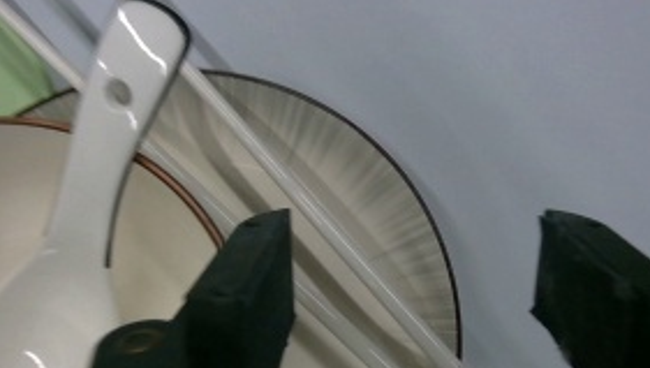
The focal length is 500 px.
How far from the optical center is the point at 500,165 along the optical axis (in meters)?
0.211

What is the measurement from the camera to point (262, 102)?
0.179 metres

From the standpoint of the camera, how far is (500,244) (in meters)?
0.204

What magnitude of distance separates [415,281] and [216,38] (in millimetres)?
125

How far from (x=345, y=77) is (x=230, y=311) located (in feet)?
0.519

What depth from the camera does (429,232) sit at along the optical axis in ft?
0.569

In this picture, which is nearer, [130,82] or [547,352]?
[130,82]

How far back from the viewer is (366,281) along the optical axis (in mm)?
185

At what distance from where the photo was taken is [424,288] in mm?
176

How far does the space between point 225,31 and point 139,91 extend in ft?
0.347

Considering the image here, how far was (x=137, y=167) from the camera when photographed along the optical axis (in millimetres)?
128

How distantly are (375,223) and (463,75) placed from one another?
0.082 m

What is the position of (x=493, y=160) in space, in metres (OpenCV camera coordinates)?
(0.072, -0.010, 0.211)

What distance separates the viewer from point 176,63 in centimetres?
11.4

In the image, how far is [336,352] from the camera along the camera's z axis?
18.5cm

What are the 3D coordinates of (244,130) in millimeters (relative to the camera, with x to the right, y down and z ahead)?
(-29, -19, 186)

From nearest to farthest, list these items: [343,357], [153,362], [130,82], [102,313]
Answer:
[153,362], [130,82], [102,313], [343,357]

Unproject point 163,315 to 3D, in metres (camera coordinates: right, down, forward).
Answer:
(-0.055, 0.045, 0.174)

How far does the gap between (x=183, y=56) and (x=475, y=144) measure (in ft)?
0.446

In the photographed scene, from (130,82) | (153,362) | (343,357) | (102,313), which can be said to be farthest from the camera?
(343,357)

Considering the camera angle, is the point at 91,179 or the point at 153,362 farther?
the point at 91,179

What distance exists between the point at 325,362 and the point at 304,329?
14 millimetres

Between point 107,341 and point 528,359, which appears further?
point 528,359
